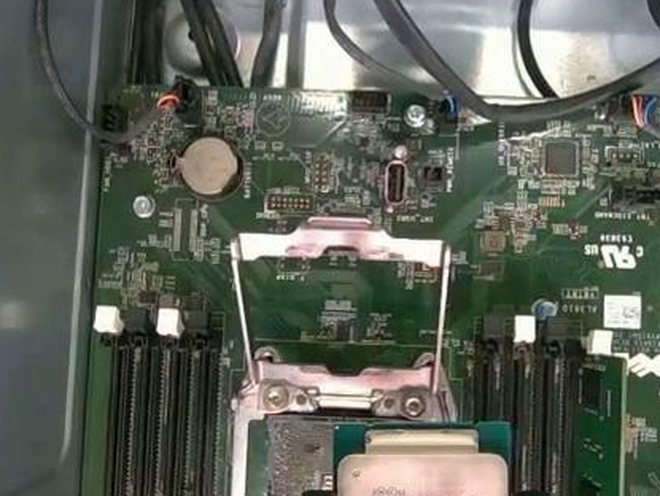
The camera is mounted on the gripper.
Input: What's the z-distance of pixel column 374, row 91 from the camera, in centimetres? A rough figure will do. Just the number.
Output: 22
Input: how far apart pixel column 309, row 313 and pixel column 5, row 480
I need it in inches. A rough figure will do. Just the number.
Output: 4
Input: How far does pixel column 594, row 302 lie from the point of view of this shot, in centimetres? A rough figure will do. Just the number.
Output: 21
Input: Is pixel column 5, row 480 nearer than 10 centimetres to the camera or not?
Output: No.
